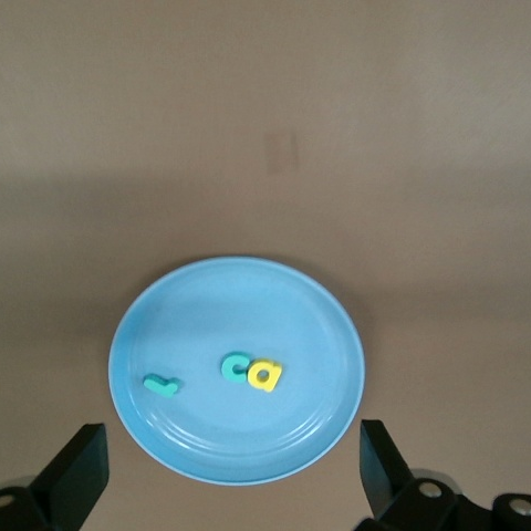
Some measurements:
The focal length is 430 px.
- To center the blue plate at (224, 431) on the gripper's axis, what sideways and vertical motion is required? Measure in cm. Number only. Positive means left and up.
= 2.4, -9.3
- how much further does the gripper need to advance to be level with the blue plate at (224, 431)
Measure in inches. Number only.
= 7.6
